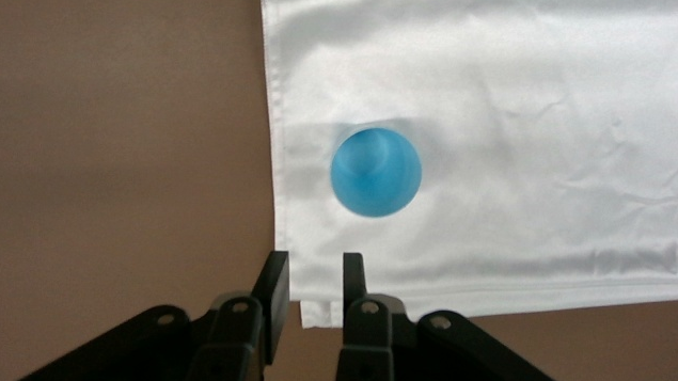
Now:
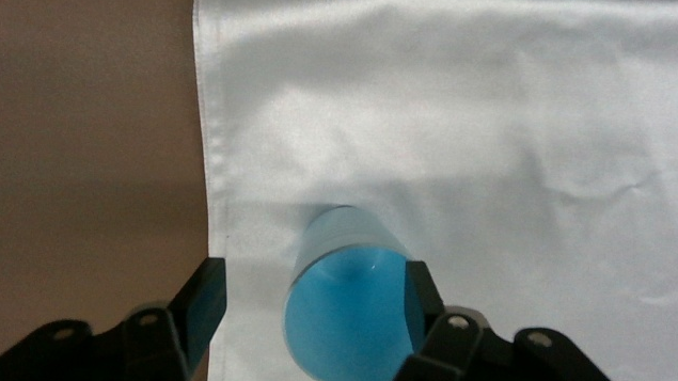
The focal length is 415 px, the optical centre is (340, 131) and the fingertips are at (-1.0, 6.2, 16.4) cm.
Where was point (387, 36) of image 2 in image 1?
[382, 9]
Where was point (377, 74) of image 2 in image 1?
[377, 35]
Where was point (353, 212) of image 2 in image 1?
[366, 128]
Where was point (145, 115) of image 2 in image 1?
[228, 70]
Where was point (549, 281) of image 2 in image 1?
[502, 171]
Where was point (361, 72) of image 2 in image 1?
[366, 34]
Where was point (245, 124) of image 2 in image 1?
[293, 71]
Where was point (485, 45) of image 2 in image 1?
[446, 12]
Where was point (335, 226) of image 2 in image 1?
[355, 140]
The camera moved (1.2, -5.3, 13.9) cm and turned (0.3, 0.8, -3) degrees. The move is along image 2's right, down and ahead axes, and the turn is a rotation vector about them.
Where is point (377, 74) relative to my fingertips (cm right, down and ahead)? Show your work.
Same point in image 1: (377, 35)
Lens distortion: small
With the camera's turn undone = (377, 35) rotated by (-0.3, -0.8, 3) degrees = (376, 39)
Shift in y = 39 - 74 = -35 px
Pixels from centre = 39 - 131 = -92 px
Depth = (focal length · move down - pixels from centre · move ahead) / shift = (415 · (-5.3) - (-92) · 13.9) / (-35) = (-2199.5 - (-1278.8)) / (-35) = -920.7 / (-35) = 26.3 cm
Right of the camera = (x - centre x) · depth / focal length = (377 - 340) · 26.3 / 415 = 2.3 cm
Down from the camera = (y - centre y) · depth / focal length = (74 - 131) · 26.3 / 415 = -3.6 cm
Offset = (right, down, depth) - fingertips = (2.3, -3.6, 26.3) - (-1.0, 6.2, 16.4) = (3.3, -9.8, 9.9) cm
Between the fingers? no
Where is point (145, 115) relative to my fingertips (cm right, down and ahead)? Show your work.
Same point in image 1: (228, 70)
Lens distortion: small
With the camera's turn undone = (228, 70) rotated by (-0.3, -0.8, 3) degrees = (225, 66)
Shift in x = 225 - 145 = 80 px
Pixels from centre = 225 - 340 = -115 px
Depth = (focal length · move right - pixels from centre · move ahead) / shift = (415 · 1.2 - (-115) · 13.9) / 80 = (498 - (-1598.5)) / 80 = 2096.5 / 80 = 26.2 cm
Right of the camera = (x - centre x) · depth / focal length = (145 - 340) · 26.2 / 415 = -12.3 cm
Down from the camera = (y - centre y) · depth / focal length = (115 - 131) · 26.2 / 415 = -1.0 cm
Offset = (right, down, depth) - fingertips = (-12.3, -1.0, 26.2) - (-1.0, 6.2, 16.4) = (-11.3, -7.2, 9.8) cm
Between the fingers? no
